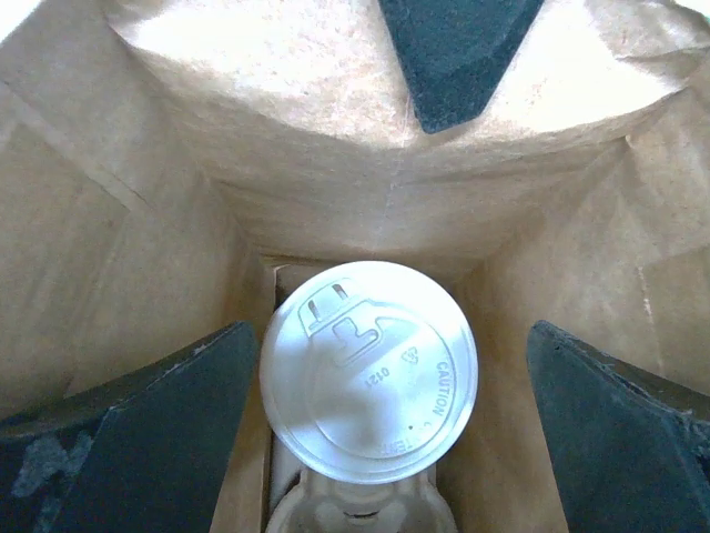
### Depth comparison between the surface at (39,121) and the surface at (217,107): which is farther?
I'd go with the surface at (217,107).

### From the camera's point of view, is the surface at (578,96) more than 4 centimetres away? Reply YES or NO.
YES

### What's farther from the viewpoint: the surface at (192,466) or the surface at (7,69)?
That would be the surface at (192,466).

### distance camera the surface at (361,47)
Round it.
Estimated at 10 centimetres.

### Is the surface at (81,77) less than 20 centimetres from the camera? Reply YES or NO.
YES

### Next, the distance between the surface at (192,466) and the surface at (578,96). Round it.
It's about 12 centimetres.

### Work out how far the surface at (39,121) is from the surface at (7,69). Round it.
Looks like 1 centimetre.

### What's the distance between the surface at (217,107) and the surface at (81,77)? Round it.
Roughly 3 centimetres.

